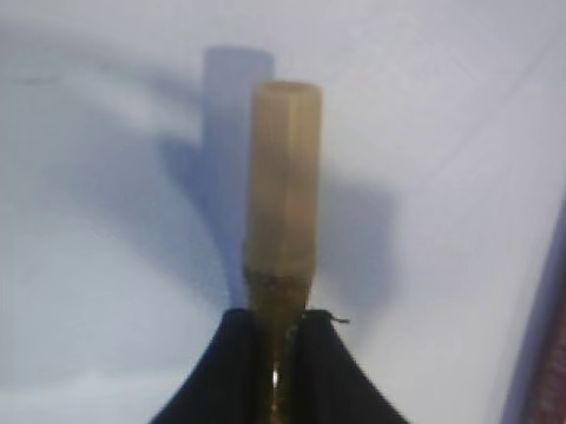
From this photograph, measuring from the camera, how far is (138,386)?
0.132m

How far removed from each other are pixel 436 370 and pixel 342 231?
4.7 cm

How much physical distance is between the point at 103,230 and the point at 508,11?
3.49 inches

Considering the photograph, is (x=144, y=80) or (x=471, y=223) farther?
(x=471, y=223)

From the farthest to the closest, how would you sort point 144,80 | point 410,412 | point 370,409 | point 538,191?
point 410,412 → point 538,191 → point 144,80 → point 370,409

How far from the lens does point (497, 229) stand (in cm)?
13.1

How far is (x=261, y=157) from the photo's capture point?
11.2 cm

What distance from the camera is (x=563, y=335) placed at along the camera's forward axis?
0.462 feet

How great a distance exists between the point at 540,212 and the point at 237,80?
2.91 inches

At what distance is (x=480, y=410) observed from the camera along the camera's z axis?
0.153m

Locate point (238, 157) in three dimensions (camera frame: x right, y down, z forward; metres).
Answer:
(-0.009, -0.011, 0.113)

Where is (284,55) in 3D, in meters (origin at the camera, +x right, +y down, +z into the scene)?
(0.000, -0.029, 0.107)

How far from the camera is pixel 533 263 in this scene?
13.7cm

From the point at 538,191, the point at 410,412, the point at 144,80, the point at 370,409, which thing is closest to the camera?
the point at 370,409

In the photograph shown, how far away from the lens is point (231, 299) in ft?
0.415

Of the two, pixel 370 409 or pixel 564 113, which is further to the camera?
pixel 564 113

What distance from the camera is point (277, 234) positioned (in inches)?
4.54

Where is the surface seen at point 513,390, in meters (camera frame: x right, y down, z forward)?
(0.059, 0.045, 0.152)

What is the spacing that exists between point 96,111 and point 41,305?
1.70 inches

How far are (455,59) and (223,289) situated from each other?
0.066 m

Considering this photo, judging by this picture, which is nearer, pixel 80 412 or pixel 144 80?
pixel 144 80

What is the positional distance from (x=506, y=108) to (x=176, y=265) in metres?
0.075

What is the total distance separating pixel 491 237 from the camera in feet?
0.432
